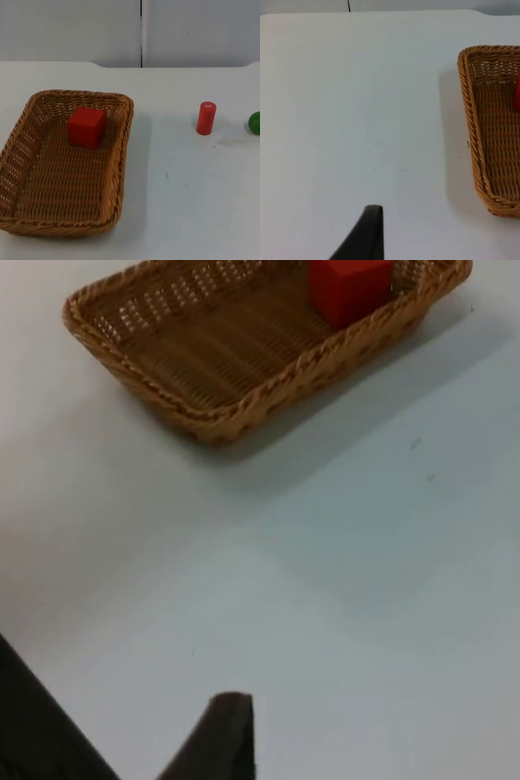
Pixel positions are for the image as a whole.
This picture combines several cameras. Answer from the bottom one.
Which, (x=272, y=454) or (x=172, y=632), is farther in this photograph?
(x=272, y=454)

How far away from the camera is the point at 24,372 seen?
2.053ft

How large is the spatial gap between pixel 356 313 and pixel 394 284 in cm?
7.1

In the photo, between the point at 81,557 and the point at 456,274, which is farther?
the point at 456,274

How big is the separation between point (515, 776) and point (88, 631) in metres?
0.264

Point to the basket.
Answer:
(215, 349)

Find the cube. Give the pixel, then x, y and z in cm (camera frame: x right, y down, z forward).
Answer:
[350, 282], at (7.1, -18.7, 57.4)

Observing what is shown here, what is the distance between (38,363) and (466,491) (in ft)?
1.228

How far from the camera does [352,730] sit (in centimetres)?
40.1

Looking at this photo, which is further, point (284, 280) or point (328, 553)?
point (284, 280)

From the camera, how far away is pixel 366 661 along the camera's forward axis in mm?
428

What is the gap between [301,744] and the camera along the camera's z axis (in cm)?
39.8

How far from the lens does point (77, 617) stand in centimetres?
46.2

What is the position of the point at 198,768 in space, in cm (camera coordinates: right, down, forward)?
(-0.8, 3.0, 8.7)

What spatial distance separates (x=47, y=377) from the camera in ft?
2.031

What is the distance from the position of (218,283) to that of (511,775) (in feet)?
1.513

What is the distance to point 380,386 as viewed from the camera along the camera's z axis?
58.6 centimetres

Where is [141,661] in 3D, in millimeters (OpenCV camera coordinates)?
(-72, 86, 439)

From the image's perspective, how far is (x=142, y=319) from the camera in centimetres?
60.7
